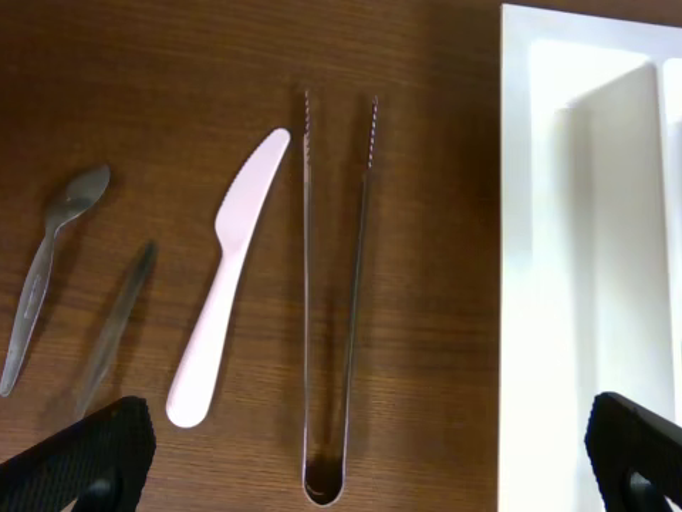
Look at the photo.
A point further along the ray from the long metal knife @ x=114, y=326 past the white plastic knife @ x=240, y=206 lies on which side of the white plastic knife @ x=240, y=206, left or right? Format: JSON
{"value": "right"}
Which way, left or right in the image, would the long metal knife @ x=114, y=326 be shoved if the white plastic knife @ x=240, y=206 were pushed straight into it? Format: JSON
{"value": "left"}
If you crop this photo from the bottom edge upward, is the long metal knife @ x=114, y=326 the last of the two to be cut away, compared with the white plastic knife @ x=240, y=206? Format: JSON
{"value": "no"}
